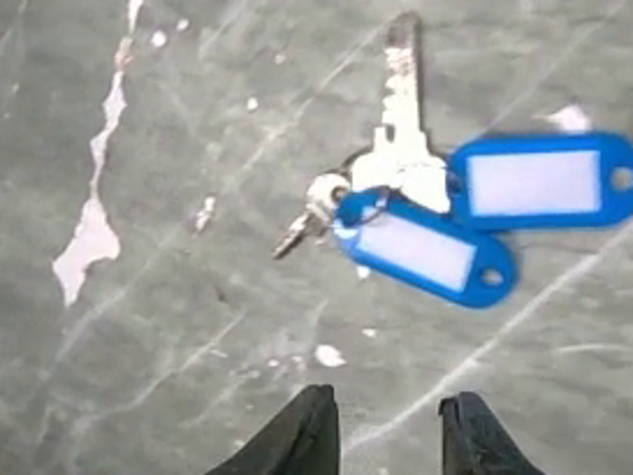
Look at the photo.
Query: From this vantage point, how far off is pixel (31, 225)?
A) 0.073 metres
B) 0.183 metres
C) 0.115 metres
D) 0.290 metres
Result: D
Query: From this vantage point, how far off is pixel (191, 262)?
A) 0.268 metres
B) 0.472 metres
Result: A
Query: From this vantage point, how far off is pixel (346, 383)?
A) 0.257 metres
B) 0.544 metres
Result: A
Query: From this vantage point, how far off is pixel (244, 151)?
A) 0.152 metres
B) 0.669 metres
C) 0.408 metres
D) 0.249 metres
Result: D
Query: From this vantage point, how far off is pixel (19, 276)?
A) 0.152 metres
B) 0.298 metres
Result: B
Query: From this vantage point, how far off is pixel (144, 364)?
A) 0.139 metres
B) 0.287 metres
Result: B
